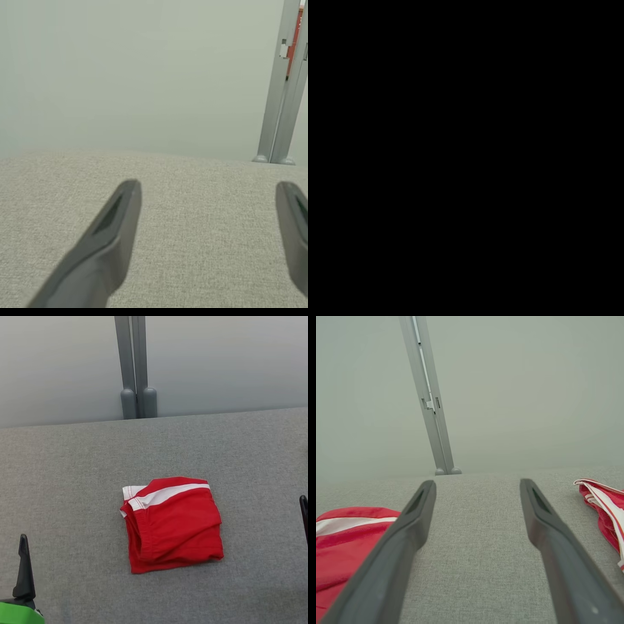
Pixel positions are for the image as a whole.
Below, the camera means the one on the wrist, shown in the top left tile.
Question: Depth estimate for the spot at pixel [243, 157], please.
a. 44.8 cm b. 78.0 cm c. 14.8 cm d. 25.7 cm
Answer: b. 78.0 cm

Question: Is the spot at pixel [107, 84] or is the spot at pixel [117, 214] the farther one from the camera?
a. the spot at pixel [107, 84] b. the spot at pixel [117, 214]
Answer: a. the spot at pixel [107, 84]

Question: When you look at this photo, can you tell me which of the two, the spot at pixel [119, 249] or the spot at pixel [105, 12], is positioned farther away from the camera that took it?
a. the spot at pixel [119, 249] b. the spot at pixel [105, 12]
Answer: b. the spot at pixel [105, 12]

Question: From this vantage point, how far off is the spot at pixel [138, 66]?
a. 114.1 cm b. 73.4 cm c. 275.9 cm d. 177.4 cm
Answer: b. 73.4 cm

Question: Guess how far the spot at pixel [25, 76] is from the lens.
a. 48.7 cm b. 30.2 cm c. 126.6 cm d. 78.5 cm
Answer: d. 78.5 cm

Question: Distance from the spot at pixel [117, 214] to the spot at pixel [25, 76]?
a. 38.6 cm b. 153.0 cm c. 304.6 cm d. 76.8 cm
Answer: d. 76.8 cm

